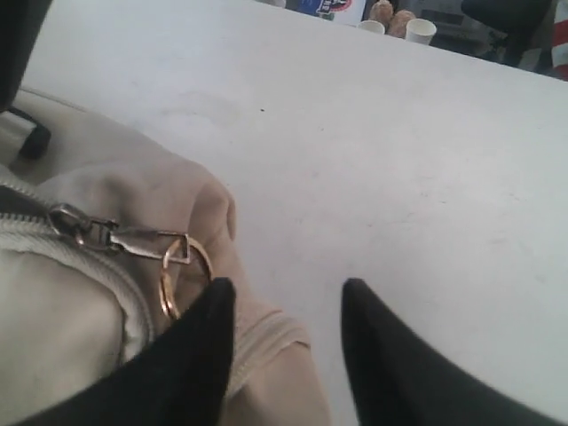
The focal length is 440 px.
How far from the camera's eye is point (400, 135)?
351mm

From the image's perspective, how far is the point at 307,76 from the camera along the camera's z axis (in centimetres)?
39.8

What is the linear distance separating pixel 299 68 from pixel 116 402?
37.3 cm

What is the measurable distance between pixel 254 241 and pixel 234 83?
16.8cm

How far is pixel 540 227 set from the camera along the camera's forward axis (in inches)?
11.61

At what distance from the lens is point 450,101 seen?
37.6 centimetres

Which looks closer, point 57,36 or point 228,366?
point 228,366

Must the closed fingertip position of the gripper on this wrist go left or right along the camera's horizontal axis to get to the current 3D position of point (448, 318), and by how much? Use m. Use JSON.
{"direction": "right", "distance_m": 0.095}

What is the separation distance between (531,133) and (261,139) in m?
0.215

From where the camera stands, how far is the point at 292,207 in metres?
0.307

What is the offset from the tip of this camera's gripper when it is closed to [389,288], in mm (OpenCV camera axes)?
(63, 26, 148)

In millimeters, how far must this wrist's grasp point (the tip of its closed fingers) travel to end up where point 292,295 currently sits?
148

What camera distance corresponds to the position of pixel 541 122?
14.18 inches

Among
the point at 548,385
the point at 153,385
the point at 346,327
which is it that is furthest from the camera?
the point at 548,385

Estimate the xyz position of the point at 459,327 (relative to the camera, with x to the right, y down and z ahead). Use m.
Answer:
(0.101, 0.076, 0.252)

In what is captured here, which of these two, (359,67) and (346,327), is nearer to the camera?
(346,327)

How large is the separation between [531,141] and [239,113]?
234 millimetres

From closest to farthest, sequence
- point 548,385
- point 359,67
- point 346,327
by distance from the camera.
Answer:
point 346,327 < point 548,385 < point 359,67

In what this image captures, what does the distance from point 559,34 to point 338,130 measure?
1.547ft

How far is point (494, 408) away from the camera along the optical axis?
6.3 centimetres

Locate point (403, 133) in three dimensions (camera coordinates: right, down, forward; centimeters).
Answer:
(9.7, -4.8, 35.2)

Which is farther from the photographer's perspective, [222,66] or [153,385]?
[222,66]

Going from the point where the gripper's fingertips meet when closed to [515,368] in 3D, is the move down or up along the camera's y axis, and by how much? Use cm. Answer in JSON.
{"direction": "down", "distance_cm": 6.2}

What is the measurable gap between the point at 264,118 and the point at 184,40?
5.47 inches

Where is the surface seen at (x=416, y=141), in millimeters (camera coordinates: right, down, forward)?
(106, -41, 347)

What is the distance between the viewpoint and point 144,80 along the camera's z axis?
0.393m

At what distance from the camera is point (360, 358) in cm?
9.8
